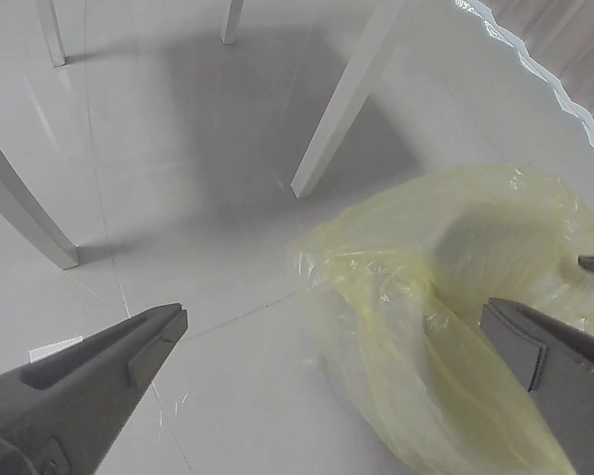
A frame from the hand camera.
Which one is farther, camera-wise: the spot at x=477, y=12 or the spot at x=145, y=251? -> the spot at x=477, y=12
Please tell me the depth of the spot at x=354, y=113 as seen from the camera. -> 32.3 cm
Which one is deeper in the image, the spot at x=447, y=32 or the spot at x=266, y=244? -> the spot at x=447, y=32
